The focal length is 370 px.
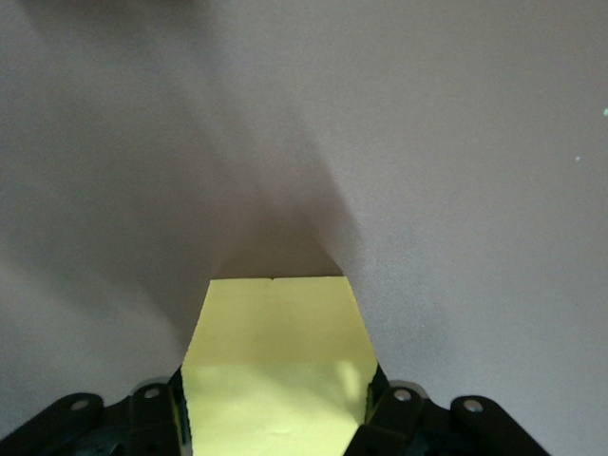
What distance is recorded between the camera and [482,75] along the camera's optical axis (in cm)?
15.1

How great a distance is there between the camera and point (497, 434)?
0.308 ft

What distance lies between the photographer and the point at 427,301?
0.183 meters

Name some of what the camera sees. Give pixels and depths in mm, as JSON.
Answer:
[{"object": "yellow block", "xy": [275, 367], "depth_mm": 109}]

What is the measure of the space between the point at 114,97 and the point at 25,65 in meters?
0.030

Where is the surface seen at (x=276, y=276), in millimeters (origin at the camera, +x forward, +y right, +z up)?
(169, -14, -20)

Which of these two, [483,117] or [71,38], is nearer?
[71,38]

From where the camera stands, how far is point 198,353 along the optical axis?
0.113 metres

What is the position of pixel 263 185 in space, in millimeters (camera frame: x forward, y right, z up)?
(155, -18, 19)

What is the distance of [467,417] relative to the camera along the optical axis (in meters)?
0.101

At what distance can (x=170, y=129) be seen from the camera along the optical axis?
0.469ft

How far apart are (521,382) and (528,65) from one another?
0.168m

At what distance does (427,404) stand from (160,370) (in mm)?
128

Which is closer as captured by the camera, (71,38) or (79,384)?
(71,38)

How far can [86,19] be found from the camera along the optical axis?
0.128 meters

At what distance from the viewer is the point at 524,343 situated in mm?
199

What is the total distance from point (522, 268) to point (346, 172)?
0.105 meters

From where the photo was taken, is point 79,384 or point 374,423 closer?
point 374,423
